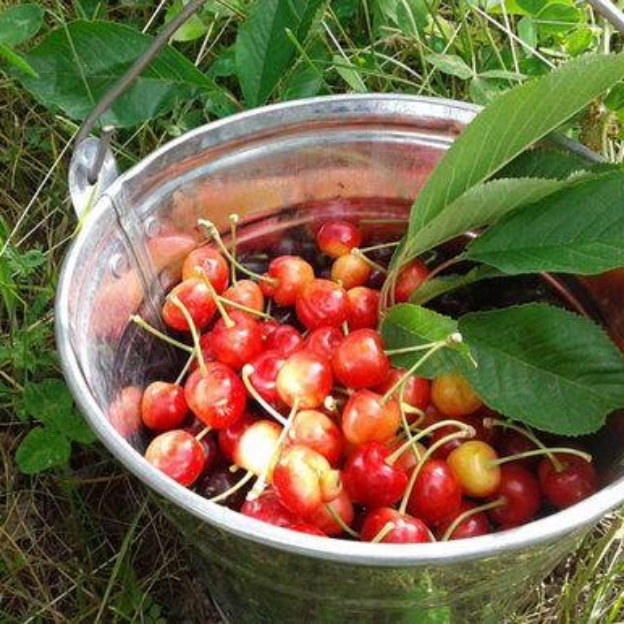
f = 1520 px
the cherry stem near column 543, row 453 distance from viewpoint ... 0.569 meters
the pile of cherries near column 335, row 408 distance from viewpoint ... 0.580 meters
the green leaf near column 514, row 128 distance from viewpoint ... 0.547 meters
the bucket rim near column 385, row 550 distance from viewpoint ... 0.470 meters
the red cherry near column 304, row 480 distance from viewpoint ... 0.538 meters
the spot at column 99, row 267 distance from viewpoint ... 0.580 meters
